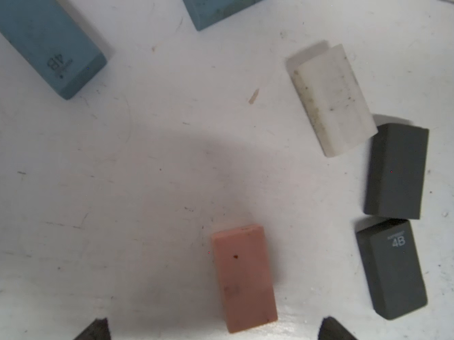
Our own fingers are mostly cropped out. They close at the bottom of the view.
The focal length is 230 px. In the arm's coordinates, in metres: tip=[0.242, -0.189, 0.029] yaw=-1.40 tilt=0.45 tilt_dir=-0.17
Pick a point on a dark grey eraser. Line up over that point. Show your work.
Dark grey eraser: pixel (399, 145)
Where the gripper would land: (205, 305)
Offset right in the image ≈ 0.096 m
Offset up in the image ≈ 0.074 m
Image right, in the arm's axes = (cos(yaw), sin(yaw)) = (cos(-1.40), sin(-1.40)) = (0.170, -0.985)
Image up, in the arm's axes = (-sin(yaw), cos(yaw)) = (0.985, 0.170)
Move = offset right · image right + offset up · image up = 0.096 · (0.170, -0.985) + 0.074 · (0.985, 0.170) = (0.089, -0.082) m
New position = tip + move = (0.242, -0.189) + (0.089, -0.082) = (0.331, -0.271) m
Length of the move = √(0.089² + (-0.082)²) = 0.121 m
Lined up before moving (within 0.02 m)? 0.121 ≥ 0.02, so no
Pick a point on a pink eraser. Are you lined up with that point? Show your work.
Pink eraser: pixel (238, 245)
Where the gripper would land: (205, 305)
Offset right in the image ≈ 0.014 m
Offset up in the image ≈ 0.030 m
Image right, in the arm's axes = (cos(yaw), sin(yaw)) = (cos(-1.40), sin(-1.40)) = (0.170, -0.985)
Image up, in the arm's axes = (-sin(yaw), cos(yaw)) = (0.985, 0.170)
Move = offset right · image right + offset up · image up = 0.014 · (0.170, -0.985) + 0.030 · (0.985, 0.170) = (0.032, -0.009) m
New position = tip + move = (0.242, -0.189) + (0.032, -0.009) = (0.274, -0.198) m
Length of the move = √(0.032² + (-0.009)²) = 0.033 m
Lined up (within 0.02 m)? 0.033 ≥ 0.02, so no
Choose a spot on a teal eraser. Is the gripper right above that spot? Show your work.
Teal eraser: pixel (202, 17)
Where the gripper would land: (205, 305)
Offset right in the image ≈ -0.001 m
Offset up in the image ≈ 0.124 m
Image right, in the arm's axes = (cos(yaw), sin(yaw)) = (cos(-1.40), sin(-1.40)) = (0.170, -0.985)
Image up, in the arm's axes = (-sin(yaw), cos(yaw)) = (0.985, 0.170)
Move = offset right · image right + offset up · image up = -0.001 · (0.170, -0.985) + 0.124 · (0.985, 0.170) = (0.122, 0.022) m
New position = tip + move = (0.242, -0.189) + (0.122, 0.022) = (0.364, -0.167) m
Length of the move = √(0.122² + 0.022²) = 0.124 m
Lined up (within 0.02 m)? 0.124 ≥ 0.02, so no
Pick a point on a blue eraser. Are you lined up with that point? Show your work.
Blue eraser: pixel (37, 26)
Where the gripper would land: (205, 305)
Offset right in the image ≈ -0.068 m
Offset up in the image ≈ 0.116 m
Image right, in the arm's axes = (cos(yaw), sin(yaw)) = (cos(-1.40), sin(-1.40)) = (0.170, -0.985)
Image up, in the arm's axes = (-sin(yaw), cos(yaw)) = (0.985, 0.170)
Move = offset right · image right + offset up · image up = -0.068 · (0.170, -0.985) + 0.116 · (0.985, 0.170) = (0.103, 0.087) m
New position = tip + move = (0.242, -0.189) + (0.103, 0.087) = (0.345, -0.102) m
Length of the move = √(0.103² + 0.087²) = 0.135 m
Lined up (within 0.02 m)? 0.135 ≥ 0.02, so no
